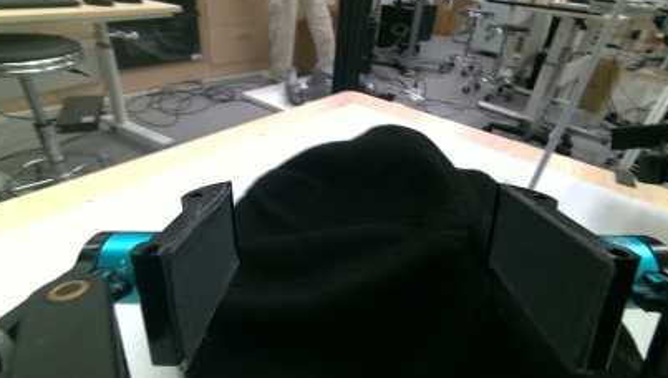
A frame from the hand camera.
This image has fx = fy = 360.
Q: For this image, determine the depth of the surface at x=108, y=242. Tell me briefly.
A: Approximately 3.2 inches.
Q: Let me know the depth of the surface at x=83, y=95. Tell me briefly.
A: The camera is 80.2 inches from the surface at x=83, y=95.
Q: Point to the dark fabric, then give the depth in inches.
A: x=375, y=239, 6.2 inches
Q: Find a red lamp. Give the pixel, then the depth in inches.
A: I can't see the red lamp here.
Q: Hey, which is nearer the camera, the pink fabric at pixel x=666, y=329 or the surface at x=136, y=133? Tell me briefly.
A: I don't see any pink fabric in this image.
